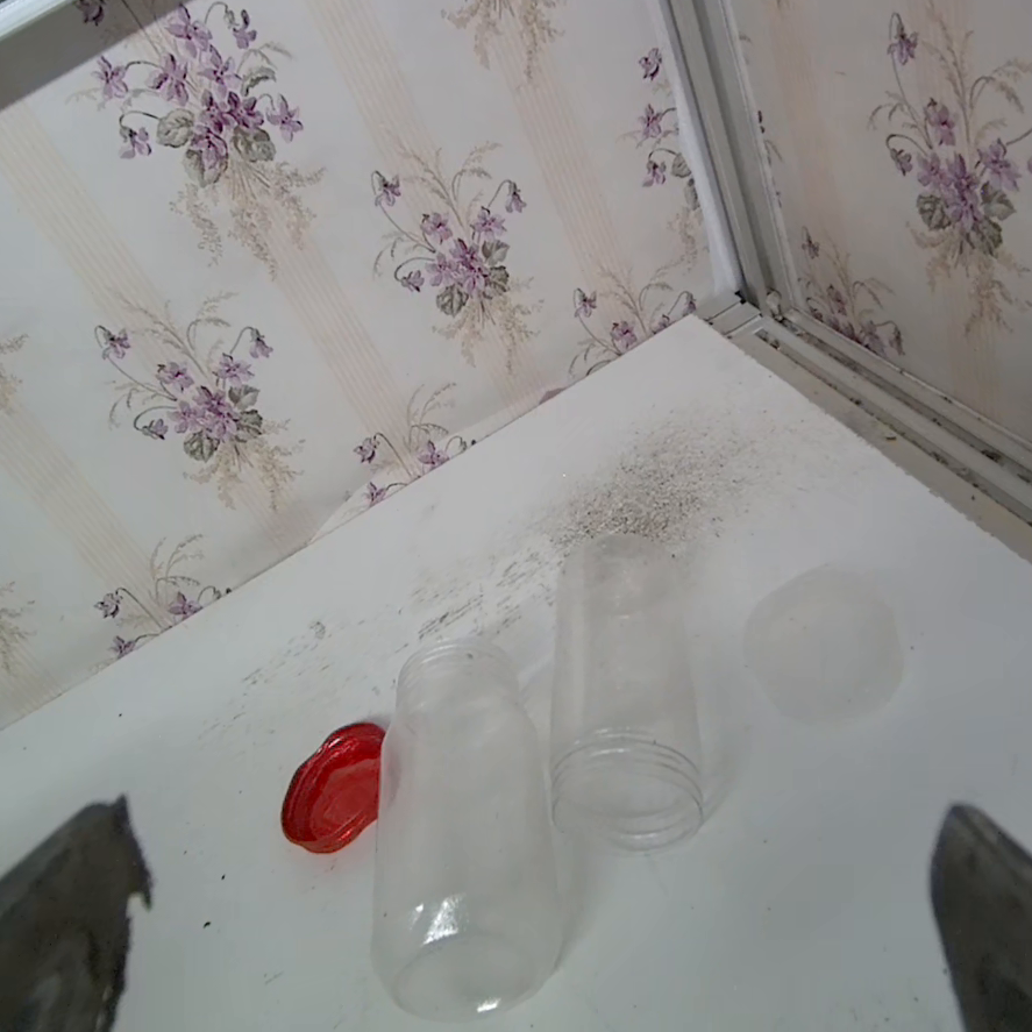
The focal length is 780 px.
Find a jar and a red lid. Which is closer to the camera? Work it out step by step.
Jar: at (468, 924), depth: about 28.2 cm
Red lid: at (328, 808), depth: about 41.5 cm
Compare the depths: 28.2 < 41.5
Answer: jar
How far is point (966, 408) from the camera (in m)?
0.516
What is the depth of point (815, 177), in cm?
55.7
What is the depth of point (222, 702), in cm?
51.7
